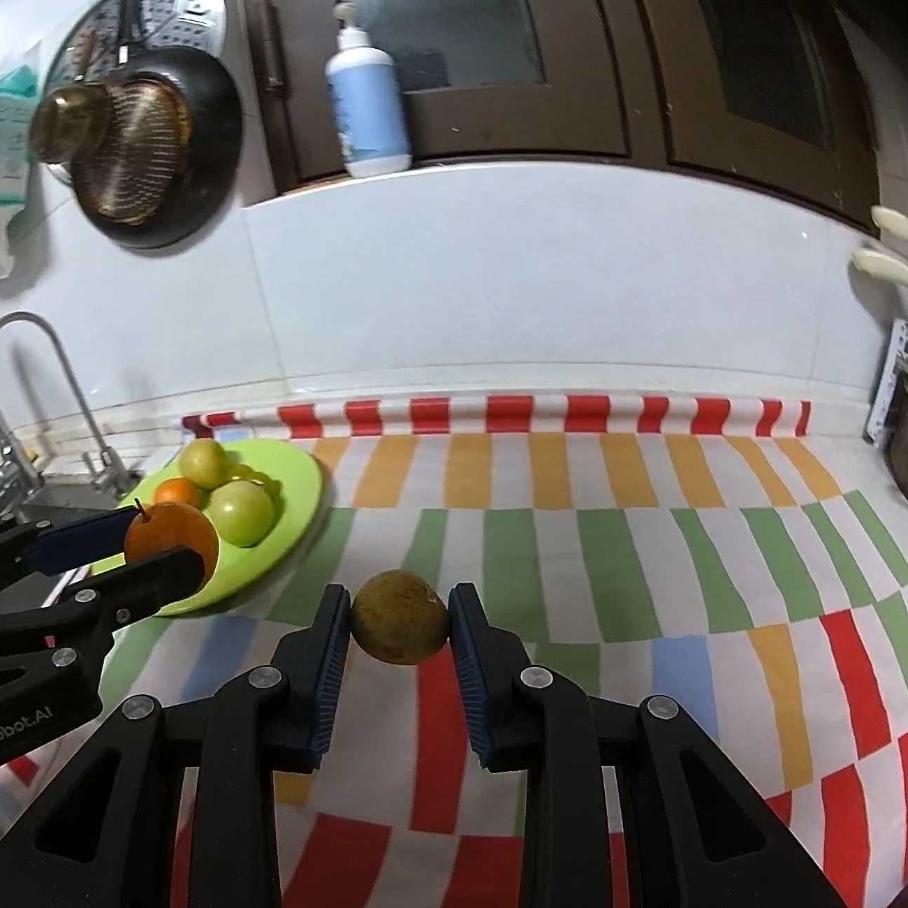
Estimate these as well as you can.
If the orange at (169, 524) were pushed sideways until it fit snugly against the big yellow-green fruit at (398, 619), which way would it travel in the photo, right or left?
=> right
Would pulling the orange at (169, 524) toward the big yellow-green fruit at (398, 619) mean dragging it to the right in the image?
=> yes
